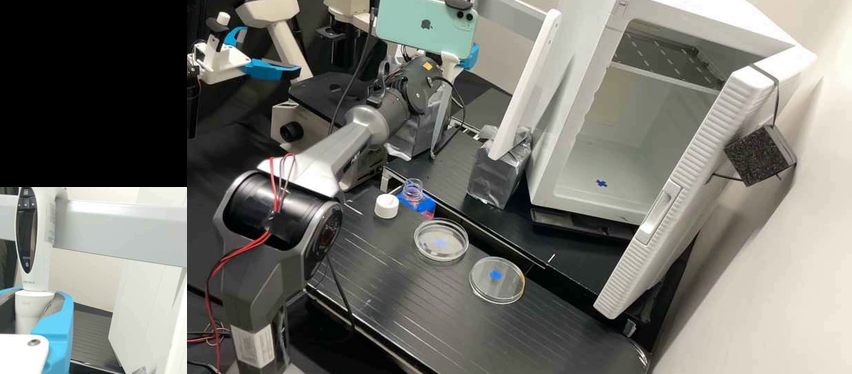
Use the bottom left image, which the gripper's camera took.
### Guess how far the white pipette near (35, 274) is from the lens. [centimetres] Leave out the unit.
12.0

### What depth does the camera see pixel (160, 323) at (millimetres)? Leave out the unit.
286

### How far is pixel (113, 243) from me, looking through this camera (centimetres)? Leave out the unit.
16.6

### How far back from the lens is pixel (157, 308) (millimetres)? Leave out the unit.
297

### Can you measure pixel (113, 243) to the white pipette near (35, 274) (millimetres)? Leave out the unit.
83

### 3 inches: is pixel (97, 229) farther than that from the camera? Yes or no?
yes

